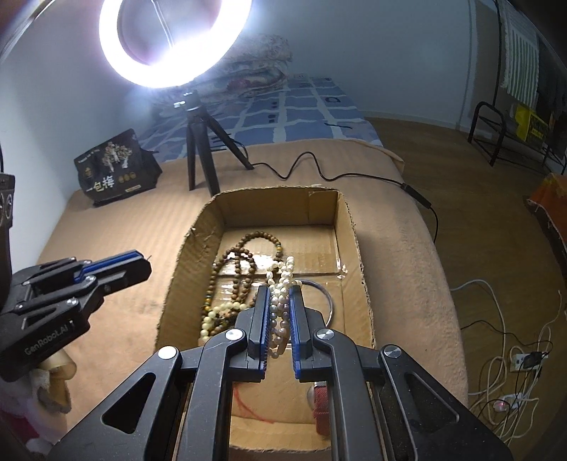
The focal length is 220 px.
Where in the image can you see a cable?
[354,174]

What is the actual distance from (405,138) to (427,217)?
71.9cm

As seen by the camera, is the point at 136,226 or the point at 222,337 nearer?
the point at 222,337

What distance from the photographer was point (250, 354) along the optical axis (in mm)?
72

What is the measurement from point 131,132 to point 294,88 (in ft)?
2.86

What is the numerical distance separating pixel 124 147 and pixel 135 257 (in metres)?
0.39

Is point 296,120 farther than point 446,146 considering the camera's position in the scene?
No

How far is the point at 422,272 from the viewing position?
23.1 centimetres

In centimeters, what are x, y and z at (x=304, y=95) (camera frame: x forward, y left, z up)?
(80.3, -11.2, 60.7)

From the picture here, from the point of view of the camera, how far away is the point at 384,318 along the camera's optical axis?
0.670ft

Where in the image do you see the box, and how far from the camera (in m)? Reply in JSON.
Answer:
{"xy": [345, 227], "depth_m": 0.230}

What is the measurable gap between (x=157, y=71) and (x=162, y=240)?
0.882 feet

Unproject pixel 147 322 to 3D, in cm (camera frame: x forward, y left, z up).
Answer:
(23.0, 17.1, -11.2)

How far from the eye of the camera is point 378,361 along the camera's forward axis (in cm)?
6.5

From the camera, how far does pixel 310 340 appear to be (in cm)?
7.6

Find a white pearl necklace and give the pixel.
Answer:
[282, 282]

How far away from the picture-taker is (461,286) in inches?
19.45

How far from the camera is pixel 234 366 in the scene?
2.59 inches

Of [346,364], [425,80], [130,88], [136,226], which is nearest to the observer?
[346,364]

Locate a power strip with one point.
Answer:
[521,357]

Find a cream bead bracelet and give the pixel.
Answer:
[213, 316]

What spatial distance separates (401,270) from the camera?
0.24 metres
